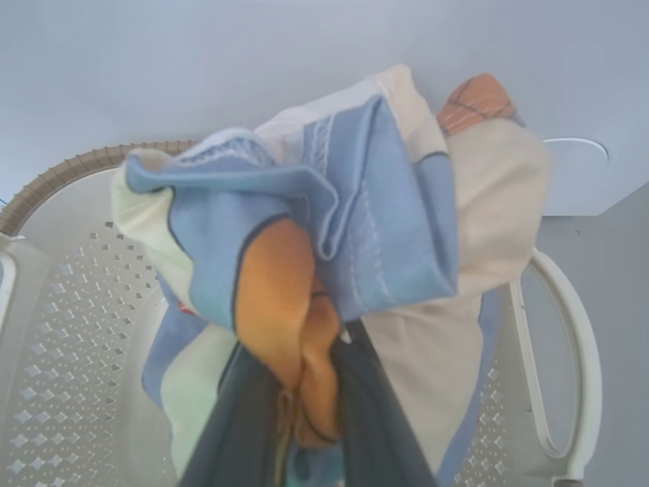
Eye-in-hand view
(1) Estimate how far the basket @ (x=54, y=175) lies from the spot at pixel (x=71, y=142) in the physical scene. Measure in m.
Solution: 0.02
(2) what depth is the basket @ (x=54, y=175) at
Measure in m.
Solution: 0.19
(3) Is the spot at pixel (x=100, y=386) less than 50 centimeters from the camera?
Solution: yep
